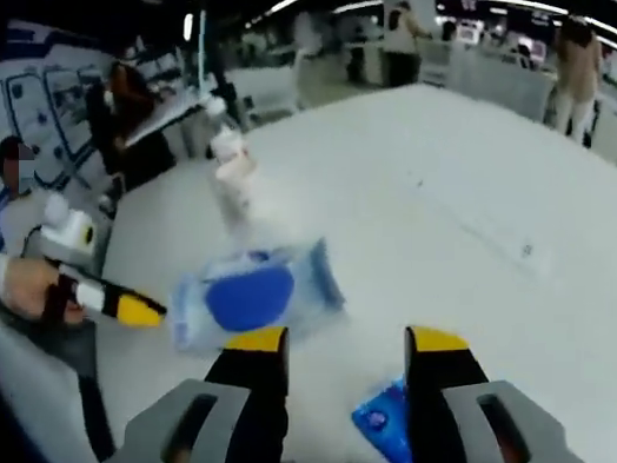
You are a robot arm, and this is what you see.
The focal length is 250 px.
| the blurred wipes pack at pixel (256, 293) to pixel (290, 119) straight line | 59.1 cm |
| camera range to the desk at pixel (517, 236) | 25.0 cm |
| the blue packet at pixel (385, 421) depth from viewpoint | 15.4 cm |
| the blurred wipes pack at pixel (256, 293) distance to camera | 27.1 cm |
| lens-to-pixel (326, 317) distance | 23.3 cm |
| distance camera to pixel (492, 269) | 23.1 cm |
| pixel (343, 111) depth value | 67.7 cm |
| farther one between pixel (343, 265) and pixel (266, 212) | pixel (266, 212) |
